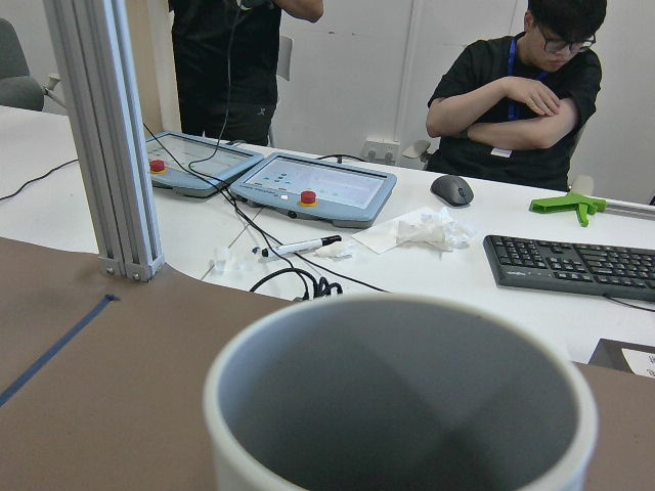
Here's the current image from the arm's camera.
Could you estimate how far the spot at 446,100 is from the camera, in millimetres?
1424mm
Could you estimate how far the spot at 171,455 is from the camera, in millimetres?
363mm
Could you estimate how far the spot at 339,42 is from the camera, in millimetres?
2175mm
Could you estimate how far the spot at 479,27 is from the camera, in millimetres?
2029mm
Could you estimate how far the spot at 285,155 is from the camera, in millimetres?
1078mm
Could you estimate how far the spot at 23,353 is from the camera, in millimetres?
440mm
